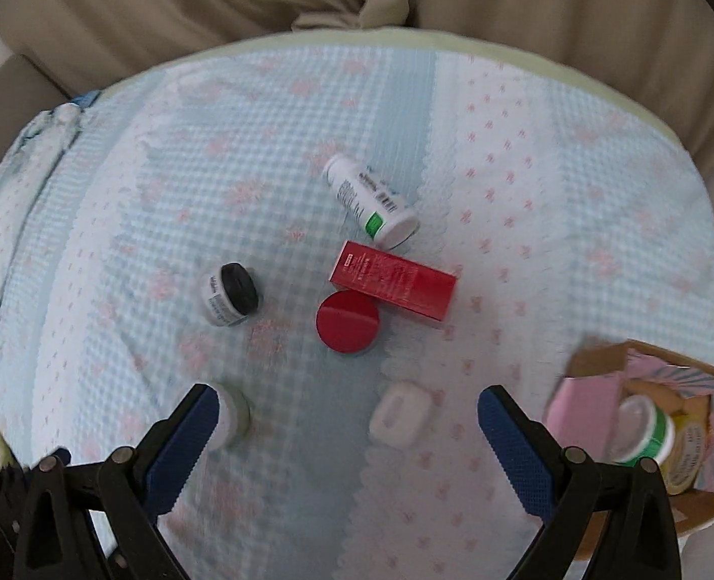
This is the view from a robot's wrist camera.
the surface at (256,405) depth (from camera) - 27.3 cm
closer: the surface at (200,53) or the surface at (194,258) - the surface at (194,258)
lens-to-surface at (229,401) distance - 26.0 cm
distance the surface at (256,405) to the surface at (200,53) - 75.3 cm
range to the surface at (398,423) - 25.2 cm
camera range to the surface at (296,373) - 27.9 cm
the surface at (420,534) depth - 21.9 cm
